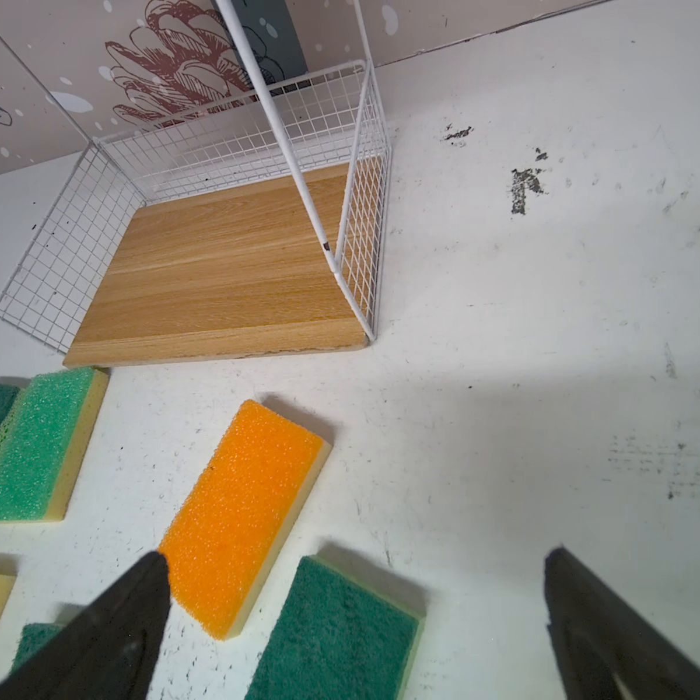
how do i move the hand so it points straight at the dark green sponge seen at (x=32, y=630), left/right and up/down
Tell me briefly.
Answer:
20.2 cm left and 17.6 cm down, roughly.
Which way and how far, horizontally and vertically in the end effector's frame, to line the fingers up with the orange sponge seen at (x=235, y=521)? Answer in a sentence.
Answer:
It's 7.2 cm left and 11.3 cm down in the gripper's frame.
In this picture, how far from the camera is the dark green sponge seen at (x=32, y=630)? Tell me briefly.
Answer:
Approximately 24.8 cm.
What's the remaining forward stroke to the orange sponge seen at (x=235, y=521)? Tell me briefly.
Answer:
Still 11.0 cm.
